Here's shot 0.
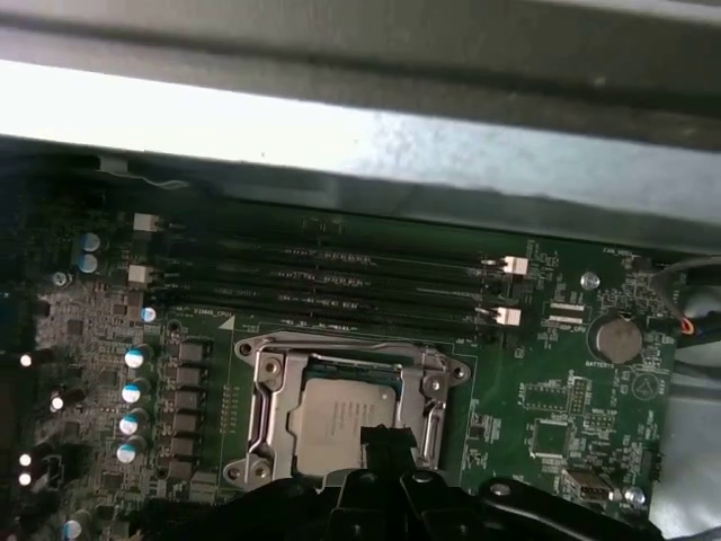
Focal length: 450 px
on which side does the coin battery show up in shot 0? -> right
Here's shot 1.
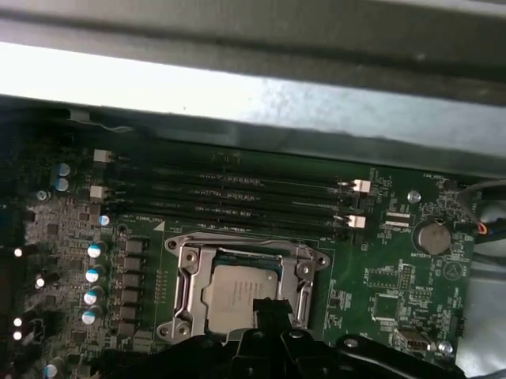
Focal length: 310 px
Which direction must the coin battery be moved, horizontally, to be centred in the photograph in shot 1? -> left
